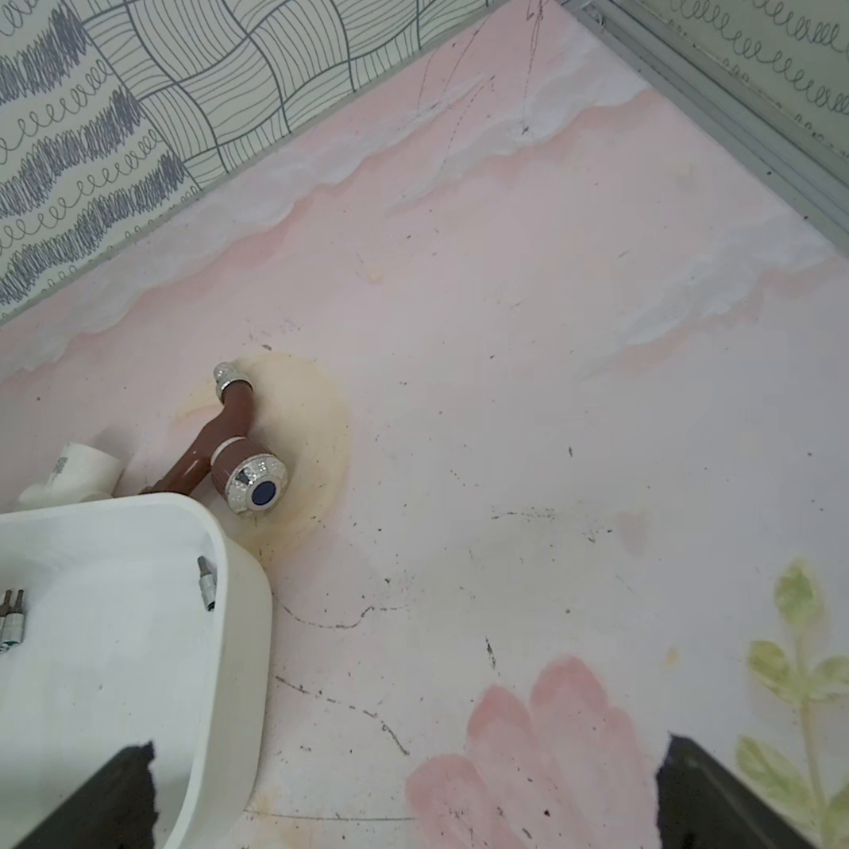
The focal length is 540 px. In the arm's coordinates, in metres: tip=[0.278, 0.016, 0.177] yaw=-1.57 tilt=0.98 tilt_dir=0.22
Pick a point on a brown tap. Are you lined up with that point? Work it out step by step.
Brown tap: at (245, 471)
Spot straight below the gripper: (520, 767)
Error right in the image ≈ -0.132 m
Error up in the image ≈ 0.135 m
Image right, in the arm's axes = (cos(yaw), sin(yaw)) = (cos(-1.57), sin(-1.57)) = (0.001, -1.000)
Image up, in the arm's axes = (-sin(yaw), cos(yaw)) = (1.000, 0.001)
Move = error right × image right + error up × image up = -0.132 × (0.001, -1.000) + 0.135 × (1.000, 0.001) = (0.135, 0.132) m
Goal = tip + move = (0.278, 0.016) + (0.135, 0.132) = (0.413, 0.148) m
Length of the move = √(0.135² + 0.132²) = 0.189 m
Lined up (within 0.02 m)? 0.189 ≥ 0.02, so no
